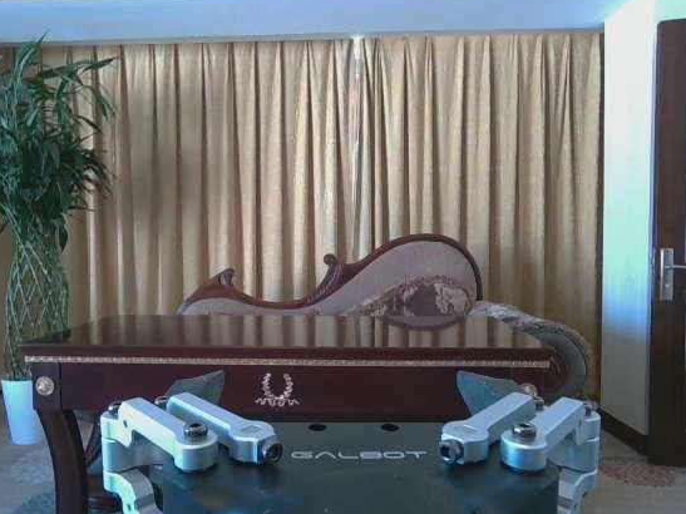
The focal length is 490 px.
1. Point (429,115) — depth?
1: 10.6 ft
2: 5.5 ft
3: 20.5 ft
1
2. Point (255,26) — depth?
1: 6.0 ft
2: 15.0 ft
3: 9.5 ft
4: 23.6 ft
3
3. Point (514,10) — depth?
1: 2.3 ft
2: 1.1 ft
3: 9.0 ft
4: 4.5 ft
3
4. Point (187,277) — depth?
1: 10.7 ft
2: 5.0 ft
1
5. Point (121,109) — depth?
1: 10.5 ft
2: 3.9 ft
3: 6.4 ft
1
